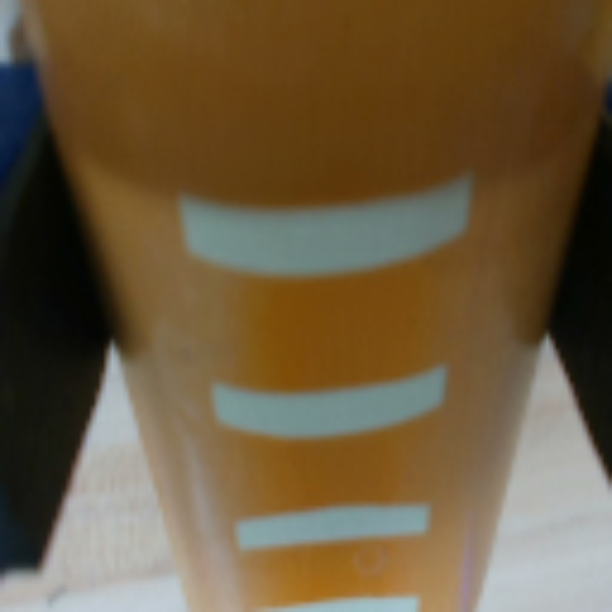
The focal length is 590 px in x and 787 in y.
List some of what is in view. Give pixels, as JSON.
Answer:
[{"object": "bread", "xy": [322, 313]}]

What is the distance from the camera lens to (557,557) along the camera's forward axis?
0.150 metres
